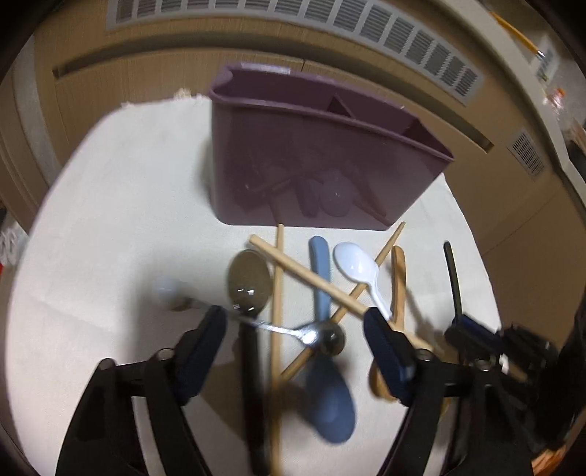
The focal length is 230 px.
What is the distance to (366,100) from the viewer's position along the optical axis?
0.16 m

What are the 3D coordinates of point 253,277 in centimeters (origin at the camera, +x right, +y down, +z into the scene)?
(-2.9, 2.1, 15.7)

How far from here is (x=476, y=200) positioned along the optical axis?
469mm

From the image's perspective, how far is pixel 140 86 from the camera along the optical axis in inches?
8.30

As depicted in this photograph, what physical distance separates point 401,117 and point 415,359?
8.06 inches

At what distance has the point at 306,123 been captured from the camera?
0.11 metres

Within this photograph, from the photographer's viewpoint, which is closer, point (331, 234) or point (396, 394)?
point (396, 394)

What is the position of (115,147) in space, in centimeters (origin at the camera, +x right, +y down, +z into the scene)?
(-20.9, -11.7, 18.3)

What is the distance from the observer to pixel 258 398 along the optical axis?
0.12m

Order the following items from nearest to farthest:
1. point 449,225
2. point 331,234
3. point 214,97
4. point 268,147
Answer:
1. point 214,97
2. point 268,147
3. point 331,234
4. point 449,225

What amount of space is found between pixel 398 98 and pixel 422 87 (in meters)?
0.05

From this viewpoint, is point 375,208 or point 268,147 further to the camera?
point 375,208

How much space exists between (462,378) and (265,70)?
21.6 centimetres

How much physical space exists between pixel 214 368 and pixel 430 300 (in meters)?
0.20

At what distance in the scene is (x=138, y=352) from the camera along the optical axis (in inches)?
4.27

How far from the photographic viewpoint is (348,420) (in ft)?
0.36

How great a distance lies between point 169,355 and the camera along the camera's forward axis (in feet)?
0.23

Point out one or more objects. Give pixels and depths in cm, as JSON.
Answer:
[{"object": "cloth", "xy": [140, 201], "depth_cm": 16.2}]
